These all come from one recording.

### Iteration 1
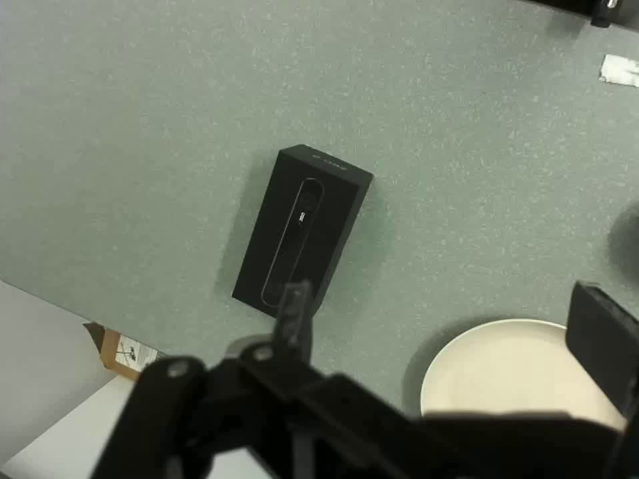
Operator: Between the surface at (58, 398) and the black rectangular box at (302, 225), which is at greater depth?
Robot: the surface at (58, 398)
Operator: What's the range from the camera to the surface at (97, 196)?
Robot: around 76 cm
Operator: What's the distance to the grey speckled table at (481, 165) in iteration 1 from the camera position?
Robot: around 56 cm

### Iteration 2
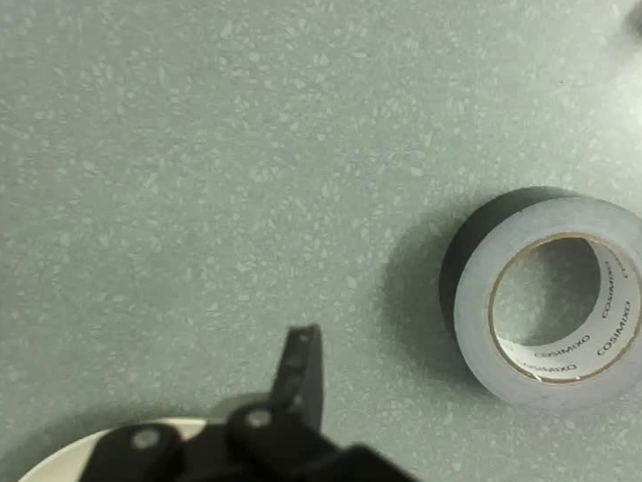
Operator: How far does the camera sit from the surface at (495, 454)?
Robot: around 40 cm
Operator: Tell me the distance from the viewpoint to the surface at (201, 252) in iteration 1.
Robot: around 72 cm
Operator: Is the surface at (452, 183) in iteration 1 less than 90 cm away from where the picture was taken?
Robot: yes
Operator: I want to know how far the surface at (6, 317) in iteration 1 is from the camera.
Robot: around 122 cm
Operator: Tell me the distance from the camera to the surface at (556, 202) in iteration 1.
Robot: around 55 cm
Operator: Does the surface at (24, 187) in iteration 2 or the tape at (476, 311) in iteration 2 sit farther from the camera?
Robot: the surface at (24, 187) in iteration 2
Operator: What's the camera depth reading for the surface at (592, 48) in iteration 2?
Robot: around 35 cm
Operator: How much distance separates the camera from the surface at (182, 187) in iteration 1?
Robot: around 71 cm
